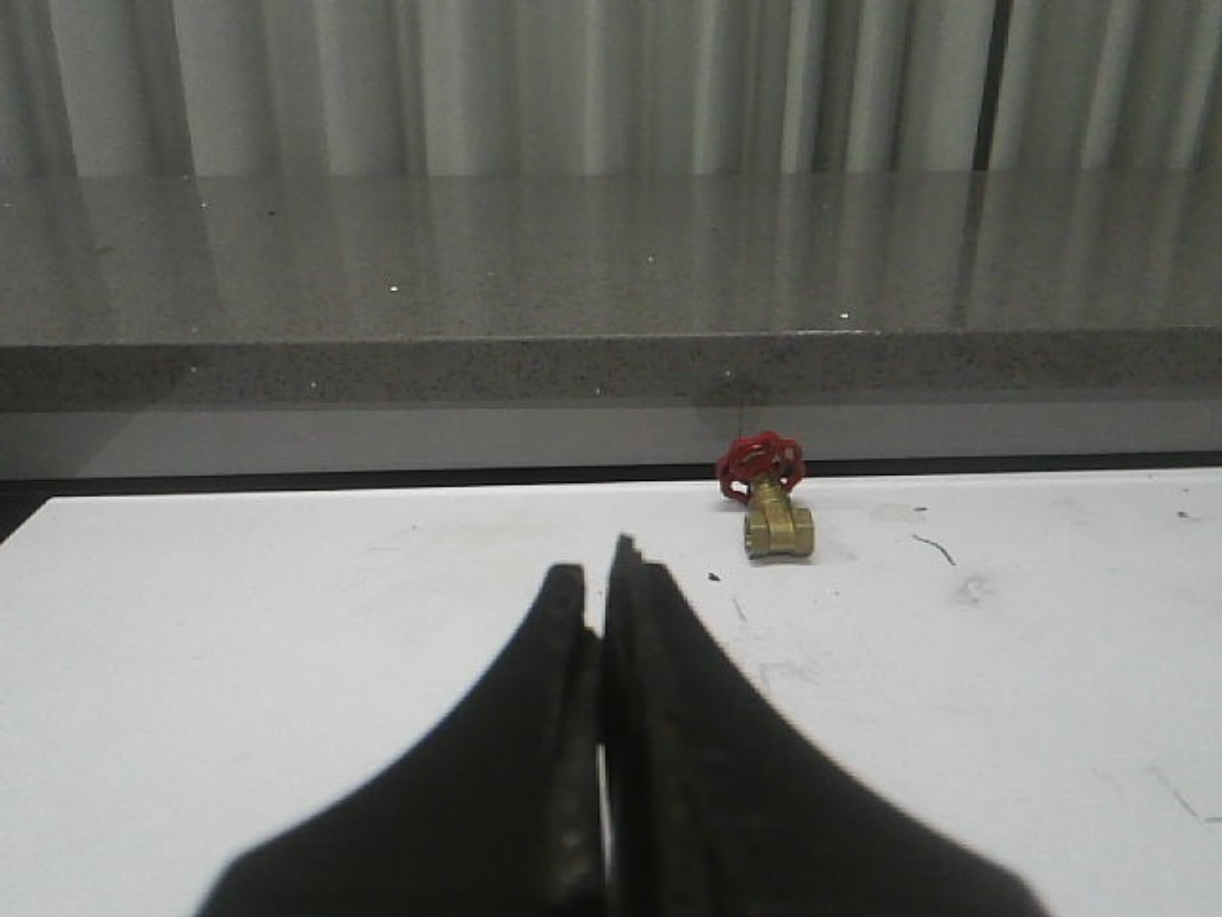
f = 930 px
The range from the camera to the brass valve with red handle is 53.3 cm.
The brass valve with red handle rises 4.0 cm from the table.
